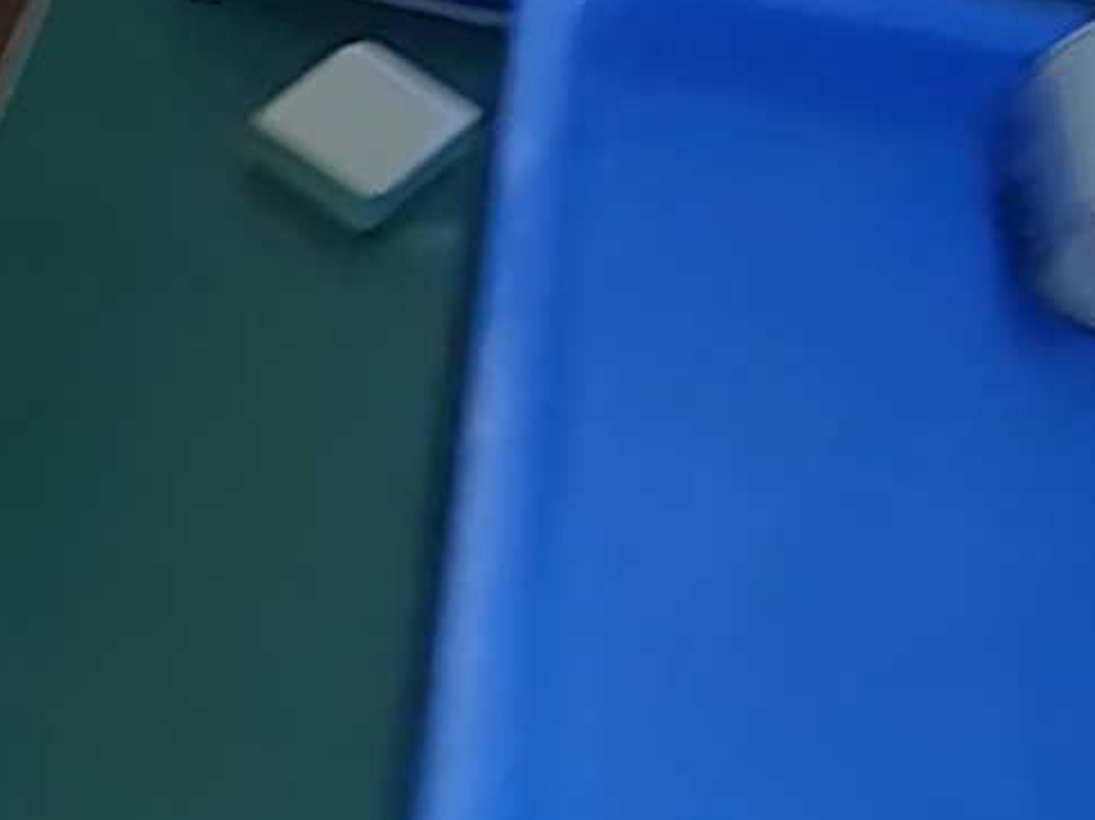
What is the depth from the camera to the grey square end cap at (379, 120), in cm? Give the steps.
Edge pixels: (299, 77), (437, 167)
True size across the view ≈ 4.0 cm
Size in the image = √((437 - 299)² + (167 - 77)²) = 165 px
Focal length ≈ 1680 px
Depth = focal length · true size / size in the image = 1680 · 4.0 / 165 = 40.7 cm
